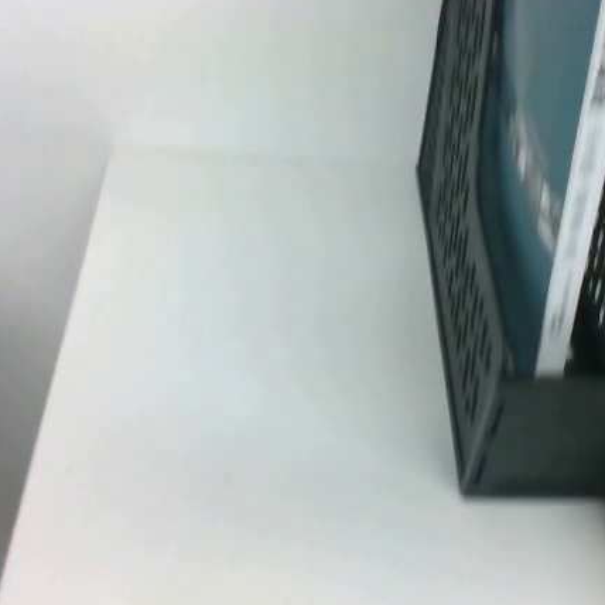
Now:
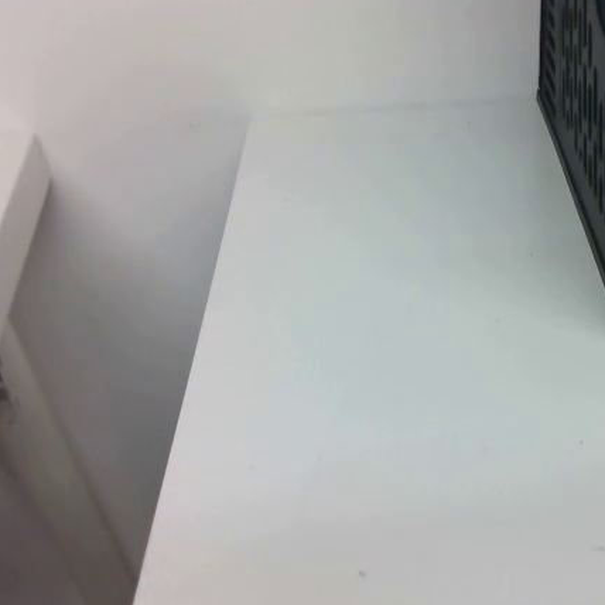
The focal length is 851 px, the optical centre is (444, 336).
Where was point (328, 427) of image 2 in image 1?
[164, 586]
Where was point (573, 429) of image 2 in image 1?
[400, 601]
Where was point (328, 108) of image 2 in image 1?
[199, 151]
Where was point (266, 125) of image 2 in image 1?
[130, 162]
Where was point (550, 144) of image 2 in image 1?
[422, 232]
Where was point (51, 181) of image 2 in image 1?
out of view
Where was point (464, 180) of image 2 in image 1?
[332, 269]
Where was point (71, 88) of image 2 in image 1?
out of view
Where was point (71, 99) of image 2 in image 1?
out of view
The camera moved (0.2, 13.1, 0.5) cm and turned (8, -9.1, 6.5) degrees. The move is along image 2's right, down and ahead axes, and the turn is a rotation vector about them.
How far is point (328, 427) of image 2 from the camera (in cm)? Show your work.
Same point in image 1: (164, 586)
Lens distortion: small
Corrected for the turn = (164, 586) rotated by (-8, 9.1, -6.5) degrees = (333, 733)
Disparity in y = 733 − 427 = 306 px
Pixels from centre = 733 − 336 = 397 px
Depth = (focal length × move down − pixels from centre × move ahead) ÷ disparity = (851 × 13.1 − 397 × 0.5) ÷ 306 = (11148.1 − 198.5) ÷ 306 = 10949.6 ÷ 306 = 35.8 cm
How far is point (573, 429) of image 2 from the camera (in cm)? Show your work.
Same point in image 1: (400, 601)
Lens distortion: small
Corrected for the turn = (400, 601) rotated by (-8, 9.1, -6.5) degrees = (576, 736)
Disparity in y = 736 − 429 = 307 px
Pixels from centre = 736 − 336 = 400 px
Depth = (focal length × move down − pixels from centre × move ahead) ÷ disparity = (851 × 13.1 − 400 × 0.5) ÷ 307 = (11148.1 − 200) ÷ 307 = 10948.1 ÷ 307 = 35.7 cm
